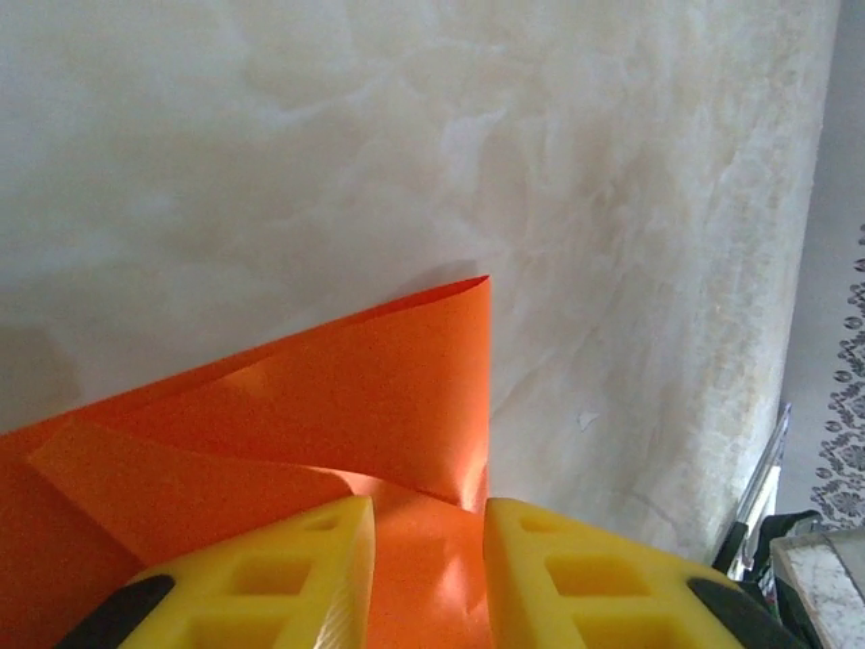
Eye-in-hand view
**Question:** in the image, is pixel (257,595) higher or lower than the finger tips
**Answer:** lower

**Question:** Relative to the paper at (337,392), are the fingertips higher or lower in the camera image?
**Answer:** lower

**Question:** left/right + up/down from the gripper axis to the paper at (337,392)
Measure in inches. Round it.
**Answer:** left by 1 and up by 1

